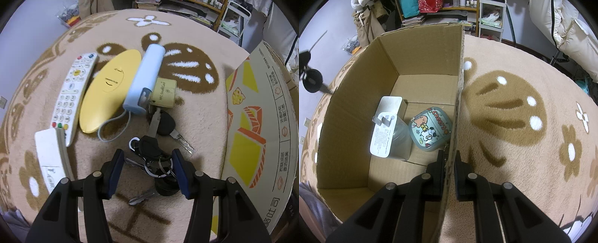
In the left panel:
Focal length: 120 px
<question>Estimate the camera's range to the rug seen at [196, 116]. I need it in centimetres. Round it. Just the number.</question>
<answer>14</answer>
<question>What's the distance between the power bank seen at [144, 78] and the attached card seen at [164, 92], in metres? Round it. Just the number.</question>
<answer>0.03</answer>
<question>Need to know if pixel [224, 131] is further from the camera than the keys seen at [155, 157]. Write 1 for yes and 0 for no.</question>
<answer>1</answer>
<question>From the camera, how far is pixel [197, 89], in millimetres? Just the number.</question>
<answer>154</answer>
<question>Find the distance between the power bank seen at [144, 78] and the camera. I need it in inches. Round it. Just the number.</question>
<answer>5</answer>
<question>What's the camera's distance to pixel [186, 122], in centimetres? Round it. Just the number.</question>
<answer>14</answer>
